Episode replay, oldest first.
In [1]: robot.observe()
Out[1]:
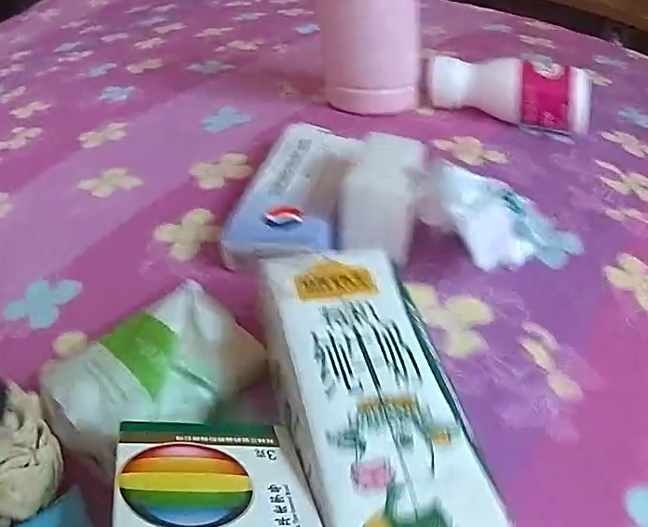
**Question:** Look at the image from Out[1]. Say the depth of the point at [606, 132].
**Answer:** Approximately 39.6 cm.

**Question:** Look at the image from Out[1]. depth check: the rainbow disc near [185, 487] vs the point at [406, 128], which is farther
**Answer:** The point at [406, 128] is further away.

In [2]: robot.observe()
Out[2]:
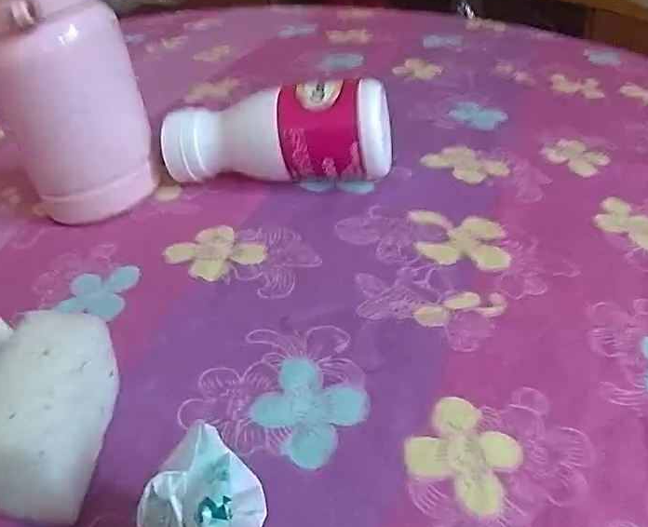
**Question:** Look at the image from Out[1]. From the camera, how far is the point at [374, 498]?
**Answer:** Roughly 12.9 cm.

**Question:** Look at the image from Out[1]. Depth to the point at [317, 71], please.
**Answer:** Roughly 47.9 cm from the viewpoint.

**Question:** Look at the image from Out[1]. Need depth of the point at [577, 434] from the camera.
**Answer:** Around 18.7 cm.

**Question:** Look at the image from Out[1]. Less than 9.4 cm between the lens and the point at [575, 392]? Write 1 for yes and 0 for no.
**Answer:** 0

